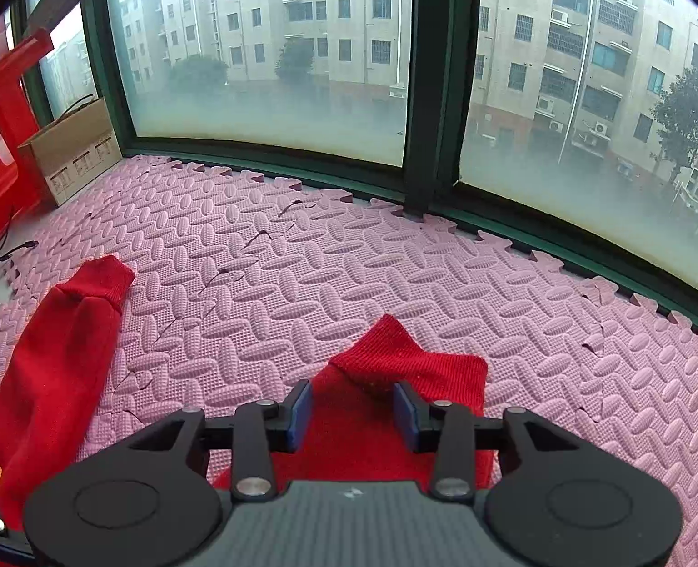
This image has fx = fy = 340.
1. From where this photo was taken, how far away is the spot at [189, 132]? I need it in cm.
48.2 cm
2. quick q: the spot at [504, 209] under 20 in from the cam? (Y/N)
Y
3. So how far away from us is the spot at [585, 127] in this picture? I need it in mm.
228 mm
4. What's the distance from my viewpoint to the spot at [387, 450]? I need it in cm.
13.2 cm
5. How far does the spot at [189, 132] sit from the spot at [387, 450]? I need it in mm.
557 mm
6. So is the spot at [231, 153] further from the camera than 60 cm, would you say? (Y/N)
N
